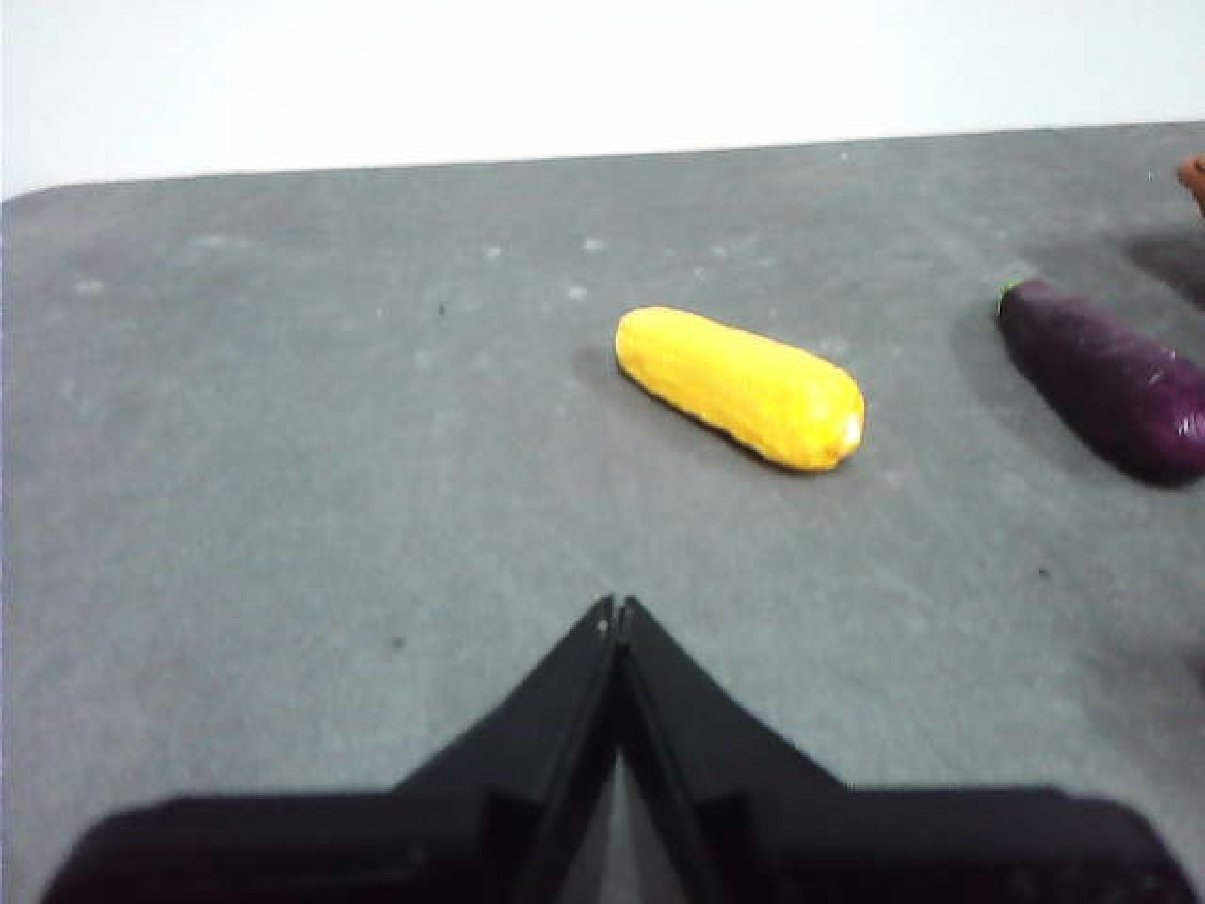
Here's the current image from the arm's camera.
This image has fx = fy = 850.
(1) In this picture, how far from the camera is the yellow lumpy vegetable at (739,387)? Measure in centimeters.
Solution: 34.7
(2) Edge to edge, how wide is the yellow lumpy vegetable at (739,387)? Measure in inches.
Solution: 1.7
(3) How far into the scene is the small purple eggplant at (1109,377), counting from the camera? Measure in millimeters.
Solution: 346
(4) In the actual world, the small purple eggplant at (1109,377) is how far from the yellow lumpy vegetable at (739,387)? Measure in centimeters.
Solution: 14.9
